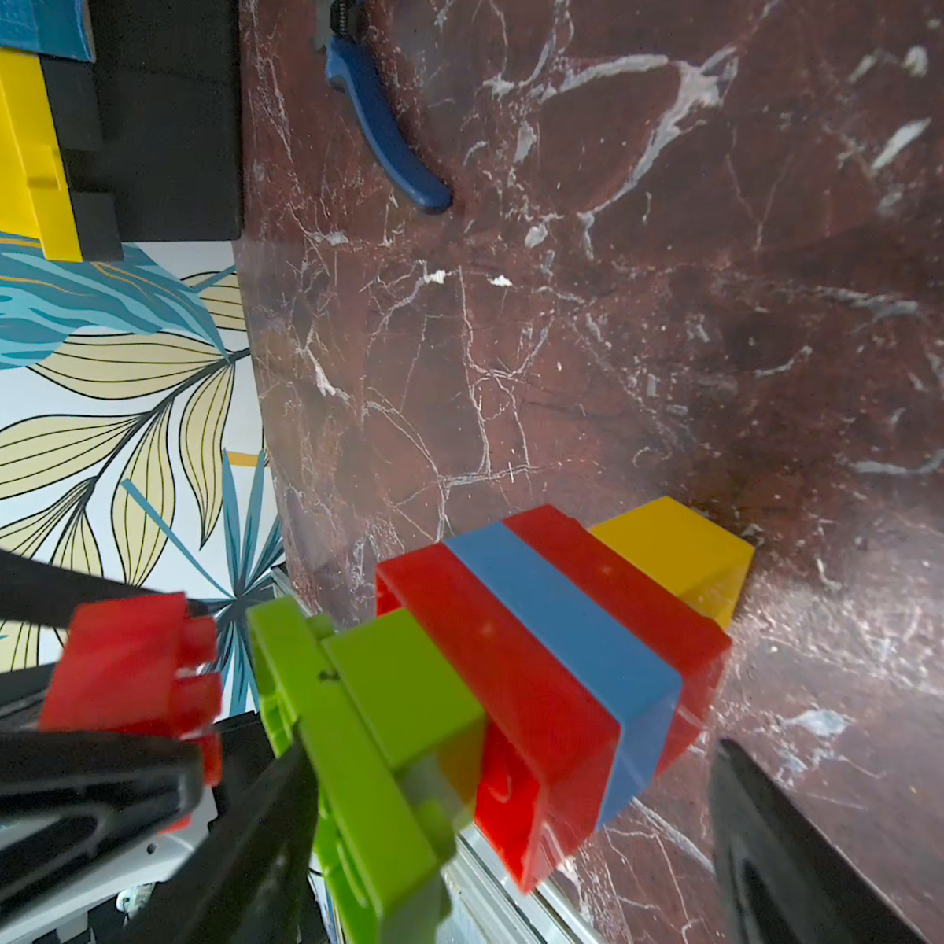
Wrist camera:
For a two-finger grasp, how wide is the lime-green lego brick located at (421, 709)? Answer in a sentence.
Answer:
It's about 1.8 cm across.
